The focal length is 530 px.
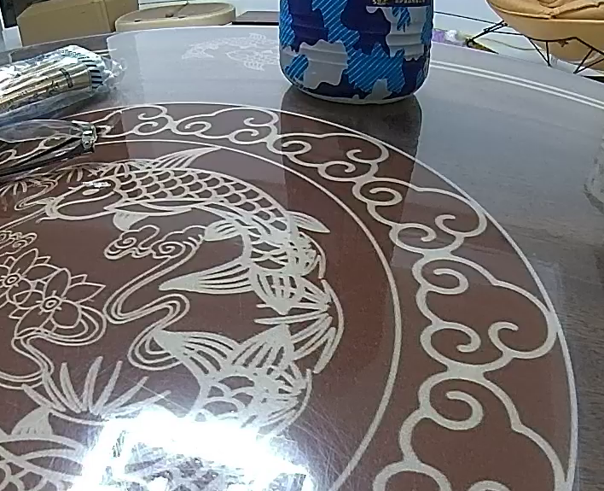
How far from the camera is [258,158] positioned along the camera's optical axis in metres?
0.25

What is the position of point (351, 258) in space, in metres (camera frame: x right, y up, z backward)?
(0.018, -0.004, -0.189)

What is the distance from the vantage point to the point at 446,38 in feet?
7.60

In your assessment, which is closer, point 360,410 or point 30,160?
point 360,410

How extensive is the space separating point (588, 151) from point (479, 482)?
23.9 centimetres

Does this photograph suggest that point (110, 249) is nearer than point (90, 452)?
No

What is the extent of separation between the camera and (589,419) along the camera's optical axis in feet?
0.44

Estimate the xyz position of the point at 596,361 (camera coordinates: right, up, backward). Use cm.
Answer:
(9.8, -3.3, -15.3)

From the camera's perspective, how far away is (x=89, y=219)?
0.21m

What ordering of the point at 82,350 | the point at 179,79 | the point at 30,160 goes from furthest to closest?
the point at 179,79, the point at 30,160, the point at 82,350

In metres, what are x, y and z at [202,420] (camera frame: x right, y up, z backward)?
(-0.027, -0.047, -0.135)

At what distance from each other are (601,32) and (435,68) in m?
1.46

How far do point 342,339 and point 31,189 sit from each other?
0.18 metres

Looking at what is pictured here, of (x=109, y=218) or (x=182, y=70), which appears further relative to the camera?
(x=182, y=70)

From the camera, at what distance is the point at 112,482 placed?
0.12 m

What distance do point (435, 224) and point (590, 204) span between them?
0.09 m

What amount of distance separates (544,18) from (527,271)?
1.72 meters

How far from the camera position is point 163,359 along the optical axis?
15.2 cm

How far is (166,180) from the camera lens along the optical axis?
9.30 inches

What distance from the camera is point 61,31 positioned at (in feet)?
8.70

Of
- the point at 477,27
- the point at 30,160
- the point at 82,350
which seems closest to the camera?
the point at 82,350

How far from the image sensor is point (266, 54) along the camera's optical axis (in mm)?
390

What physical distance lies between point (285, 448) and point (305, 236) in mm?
91
